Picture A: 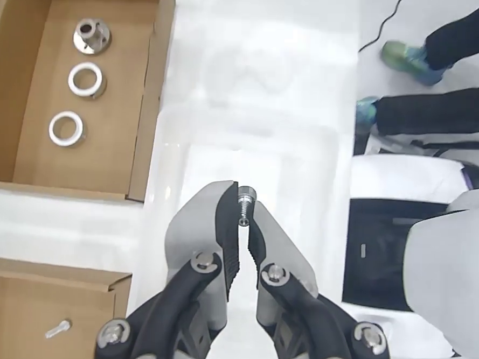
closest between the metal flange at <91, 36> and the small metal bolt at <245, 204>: small metal bolt
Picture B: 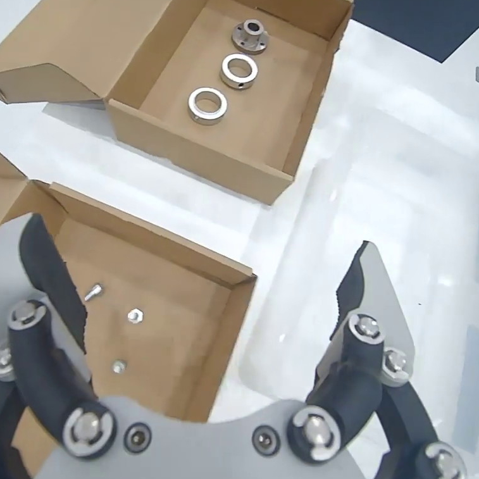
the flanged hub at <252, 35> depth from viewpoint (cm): 42.4
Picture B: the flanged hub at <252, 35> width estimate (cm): 4.6
